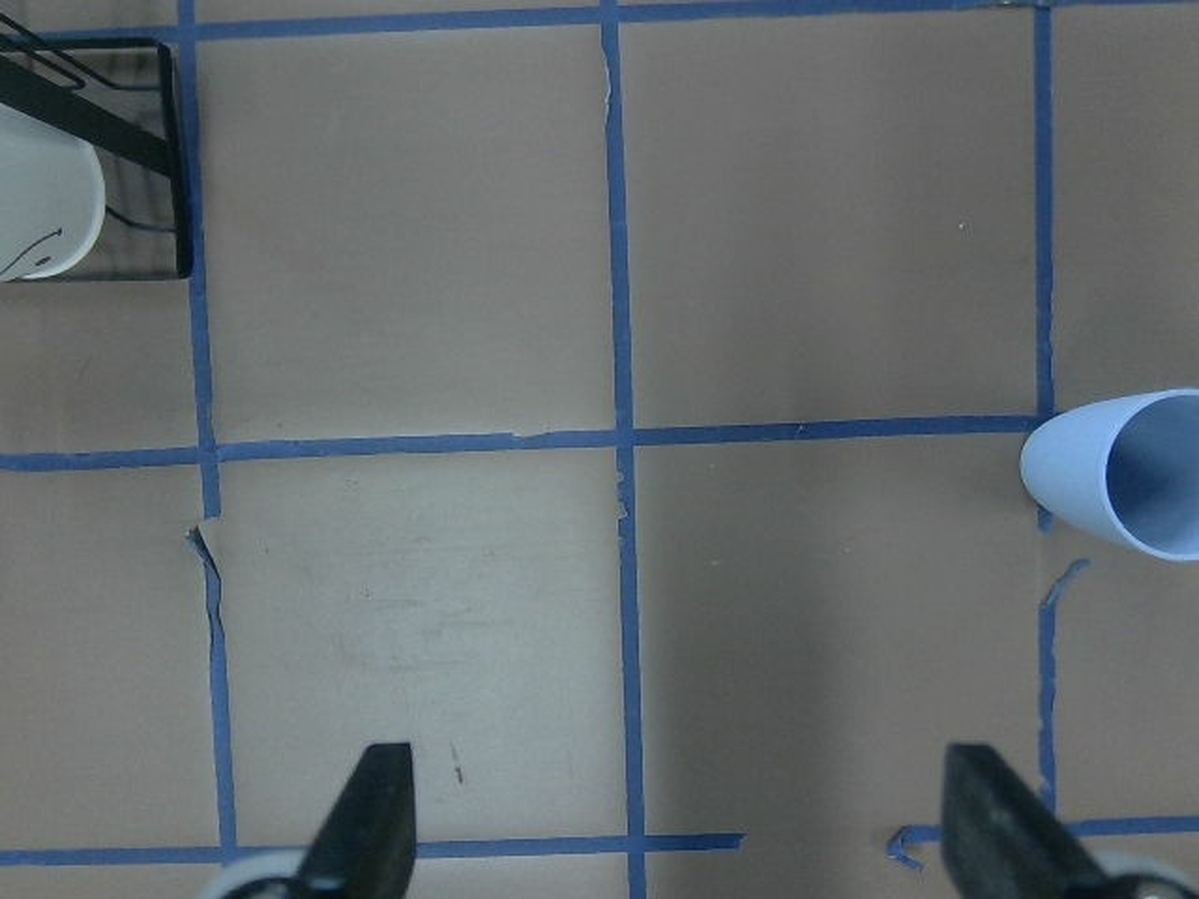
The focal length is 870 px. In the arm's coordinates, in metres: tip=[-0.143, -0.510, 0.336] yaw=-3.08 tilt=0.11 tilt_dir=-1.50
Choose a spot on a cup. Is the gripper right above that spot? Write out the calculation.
Cup: pixel (1083, 476)
Spot straight below the gripper: (632, 552)
Offset right in the picture ≈ 0.214 m
Offset up in the picture ≈ 0.042 m
Picture right, in the arm's axes = (cos(yaw), sin(yaw)) = (cos(-3.08), sin(-3.08)) = (-0.998, -0.062)
Picture up, in the arm's axes = (-sin(yaw), cos(yaw)) = (0.062, -0.998)
Move = offset right * picture right + offset up * picture up = 0.214 * (-0.998, -0.062) + 0.042 * (0.062, -0.998) = (-0.211, -0.055) m
Target = tip + move = (-0.143, -0.510) + (-0.211, -0.055) = (-0.354, -0.565) m
Distance to move = sqrt((-0.211)^2 + (-0.055)^2) = 0.218 m
Lined up (within 0.02 m)? 0.218 >= 0.02, so no
